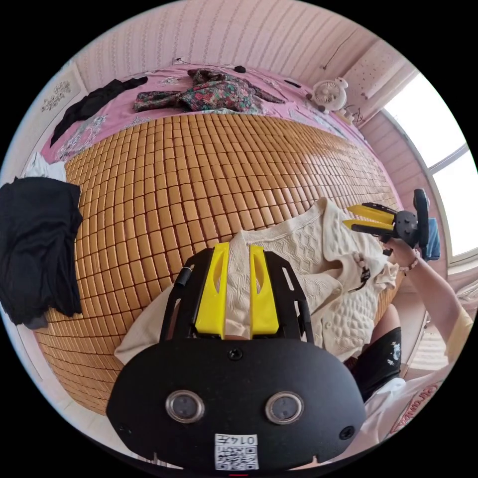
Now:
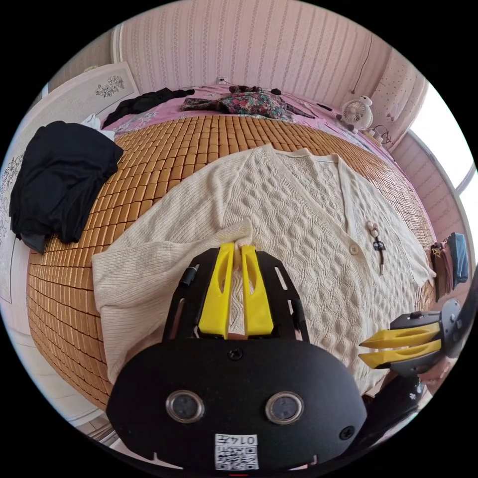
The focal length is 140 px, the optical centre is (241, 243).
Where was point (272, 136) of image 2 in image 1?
[244, 141]
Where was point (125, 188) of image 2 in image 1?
[103, 247]
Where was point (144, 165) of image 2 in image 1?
[111, 211]
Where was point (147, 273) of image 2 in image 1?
hidden
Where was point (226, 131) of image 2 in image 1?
[192, 142]
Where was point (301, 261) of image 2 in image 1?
hidden
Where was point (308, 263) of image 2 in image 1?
hidden
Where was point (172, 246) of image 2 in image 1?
hidden
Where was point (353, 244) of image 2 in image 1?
[324, 262]
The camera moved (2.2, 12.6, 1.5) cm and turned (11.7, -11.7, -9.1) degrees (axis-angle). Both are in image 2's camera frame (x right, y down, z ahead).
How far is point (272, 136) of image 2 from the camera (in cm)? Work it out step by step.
Same point in image 1: (244, 141)
Lens distortion: too large to triangulate
Depth by eye: about 34.0 cm
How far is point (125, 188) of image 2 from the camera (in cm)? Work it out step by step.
Same point in image 1: (103, 247)
Lens distortion: too large to triangulate
Depth by eye: about 21.9 cm
